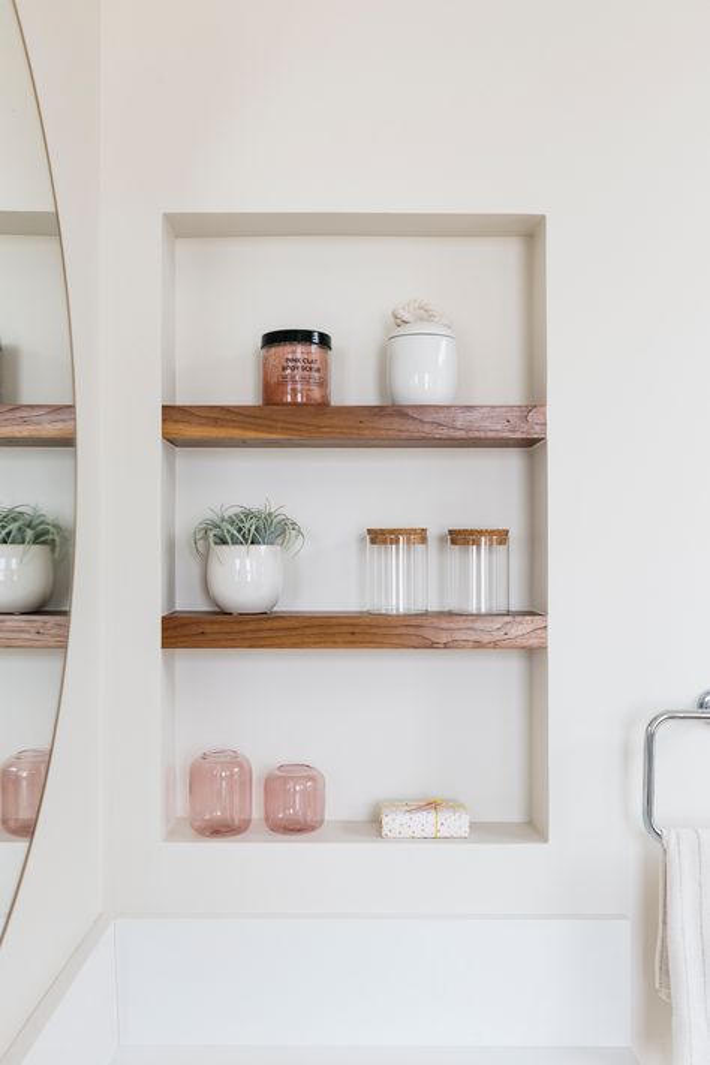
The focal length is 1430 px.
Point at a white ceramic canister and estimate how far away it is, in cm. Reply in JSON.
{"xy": [421, 363], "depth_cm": 146.1}
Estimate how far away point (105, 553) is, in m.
1.466
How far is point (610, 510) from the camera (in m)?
1.477
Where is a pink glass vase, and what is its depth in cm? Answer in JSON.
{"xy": [220, 793], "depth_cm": 149.4}
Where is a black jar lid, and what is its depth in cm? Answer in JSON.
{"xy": [297, 337], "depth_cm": 146.3}
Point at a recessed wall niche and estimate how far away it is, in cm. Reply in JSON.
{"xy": [352, 493], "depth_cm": 155.2}
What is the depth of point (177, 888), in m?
1.461
